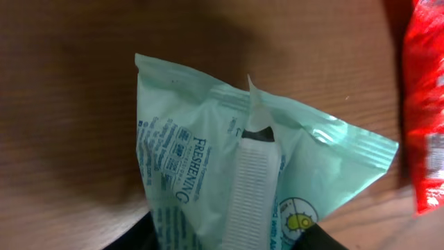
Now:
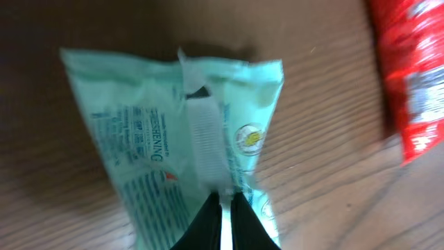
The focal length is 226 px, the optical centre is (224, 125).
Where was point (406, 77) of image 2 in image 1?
[427, 135]
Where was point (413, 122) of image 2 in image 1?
[429, 177]
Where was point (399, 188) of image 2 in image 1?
[406, 239]
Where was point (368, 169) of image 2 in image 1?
[380, 214]
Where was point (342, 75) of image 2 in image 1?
[369, 124]
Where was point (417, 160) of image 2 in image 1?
[427, 214]
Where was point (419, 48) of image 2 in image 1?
[443, 112]
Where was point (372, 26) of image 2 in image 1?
[400, 86]
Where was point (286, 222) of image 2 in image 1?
out of view
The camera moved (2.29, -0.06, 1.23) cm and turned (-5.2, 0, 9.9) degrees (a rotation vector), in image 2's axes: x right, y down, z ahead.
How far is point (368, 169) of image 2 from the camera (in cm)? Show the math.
Same point in image 1: (380, 214)
Lens distortion: small
Corrected for the turn = (380, 214) rotated by (5.2, 0, -9.9) degrees = (387, 164)
Disparity in x = 387 − 368 = 19 px
Pixels from centre = 387 − 224 = 163 px
Depth = (focal length × move right − pixels from centre × move ahead) / disparity = (226 × 2.29 − 163 × 1.23) / 19 = (517.54 − 200.49) / 19 = 317.05 / 19 = 16.7 cm
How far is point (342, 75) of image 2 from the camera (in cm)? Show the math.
Same point in image 1: (369, 124)
Lens distortion: small
Corrected for the turn = (369, 124) rotated by (5.2, 0, -9.9) degrees = (366, 78)
Disparity in x = 366 − 342 = 24 px
Pixels from centre = 366 − 224 = 142 px
Depth = (focal length × move right − pixels from centre × move ahead) / disparity = (226 × 2.29 − 142 × 1.23) / 24 = (517.54 − 174.66) / 24 = 342.88 / 24 = 14.3 cm
